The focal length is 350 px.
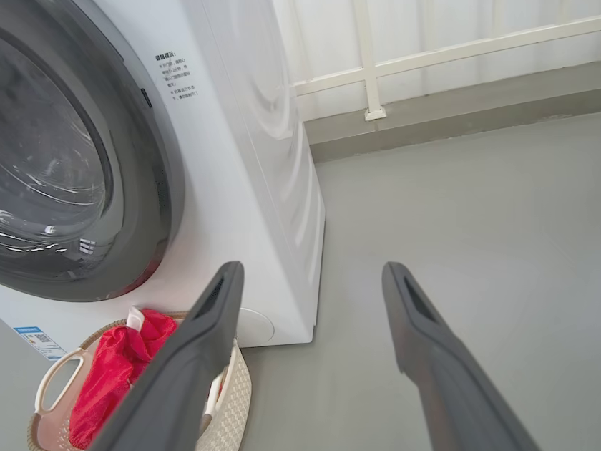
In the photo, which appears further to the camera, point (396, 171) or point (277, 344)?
point (396, 171)

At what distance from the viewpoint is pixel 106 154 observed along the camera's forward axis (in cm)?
39.6

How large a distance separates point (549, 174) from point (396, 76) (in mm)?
633

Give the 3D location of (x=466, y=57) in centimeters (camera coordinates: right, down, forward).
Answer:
(52.1, -52.9, 108.6)

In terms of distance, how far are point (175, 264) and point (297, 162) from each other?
31.0cm

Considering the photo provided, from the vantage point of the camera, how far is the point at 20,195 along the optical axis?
1.780 ft

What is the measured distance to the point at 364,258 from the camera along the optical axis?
0.79 metres

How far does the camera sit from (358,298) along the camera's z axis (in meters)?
0.69

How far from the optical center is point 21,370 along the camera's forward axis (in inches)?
31.24

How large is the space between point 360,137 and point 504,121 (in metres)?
0.45

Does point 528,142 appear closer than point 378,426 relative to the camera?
No

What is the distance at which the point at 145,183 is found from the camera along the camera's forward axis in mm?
399

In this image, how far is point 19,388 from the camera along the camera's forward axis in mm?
748

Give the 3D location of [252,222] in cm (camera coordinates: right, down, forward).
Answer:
(-6.3, -0.4, 46.3)

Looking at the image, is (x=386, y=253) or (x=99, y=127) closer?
(x=99, y=127)

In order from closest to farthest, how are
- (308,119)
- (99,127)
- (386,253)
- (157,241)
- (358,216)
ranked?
(99,127), (157,241), (386,253), (358,216), (308,119)

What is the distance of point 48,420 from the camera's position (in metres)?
0.50

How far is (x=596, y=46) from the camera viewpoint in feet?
3.71

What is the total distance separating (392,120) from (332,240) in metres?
0.55

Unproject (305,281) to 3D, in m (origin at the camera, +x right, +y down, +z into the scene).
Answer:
(0.009, 0.099, 0.629)

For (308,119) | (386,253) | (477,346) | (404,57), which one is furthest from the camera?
(308,119)

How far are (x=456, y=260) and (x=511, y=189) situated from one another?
0.911ft

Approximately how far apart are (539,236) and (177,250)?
67.9 cm
